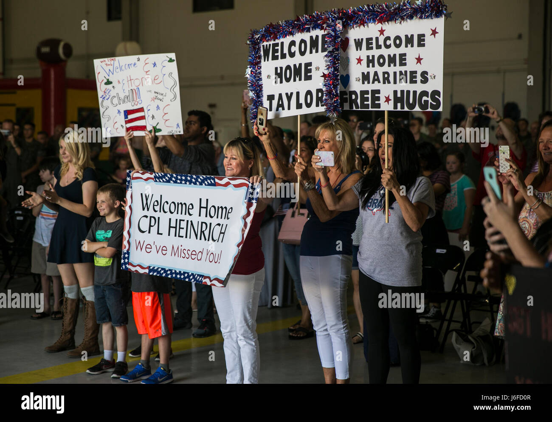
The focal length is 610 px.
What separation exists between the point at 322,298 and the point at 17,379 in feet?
7.90

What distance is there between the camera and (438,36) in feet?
11.9

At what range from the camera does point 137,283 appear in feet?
14.4

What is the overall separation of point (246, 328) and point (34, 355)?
7.75 feet

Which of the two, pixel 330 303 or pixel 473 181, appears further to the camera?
pixel 473 181

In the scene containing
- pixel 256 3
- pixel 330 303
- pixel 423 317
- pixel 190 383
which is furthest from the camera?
pixel 256 3

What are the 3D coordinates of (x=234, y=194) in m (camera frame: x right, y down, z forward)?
(-0.26, -0.10, 3.74)

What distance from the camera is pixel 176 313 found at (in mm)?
6051

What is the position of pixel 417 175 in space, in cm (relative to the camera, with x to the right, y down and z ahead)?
(83, -21, 355)

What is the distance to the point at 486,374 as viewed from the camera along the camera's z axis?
4621 mm

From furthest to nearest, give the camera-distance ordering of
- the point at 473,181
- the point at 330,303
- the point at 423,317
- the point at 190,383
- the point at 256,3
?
the point at 256,3 > the point at 473,181 > the point at 423,317 > the point at 190,383 > the point at 330,303

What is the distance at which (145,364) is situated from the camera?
175 inches

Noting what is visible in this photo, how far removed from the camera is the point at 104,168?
41.5ft

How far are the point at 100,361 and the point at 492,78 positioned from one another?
11.8 meters

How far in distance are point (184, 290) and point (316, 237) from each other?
233 cm

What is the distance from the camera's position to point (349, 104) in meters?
4.02

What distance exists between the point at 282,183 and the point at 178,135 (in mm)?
1153

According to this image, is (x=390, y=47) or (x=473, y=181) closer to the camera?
(x=390, y=47)

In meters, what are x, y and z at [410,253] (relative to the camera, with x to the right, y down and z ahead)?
(0.77, 0.24, 3.45)

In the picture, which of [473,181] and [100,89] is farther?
[473,181]

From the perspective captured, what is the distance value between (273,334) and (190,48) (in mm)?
13106

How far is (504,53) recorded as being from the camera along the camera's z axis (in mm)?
13578

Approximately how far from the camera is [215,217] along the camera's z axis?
3803mm
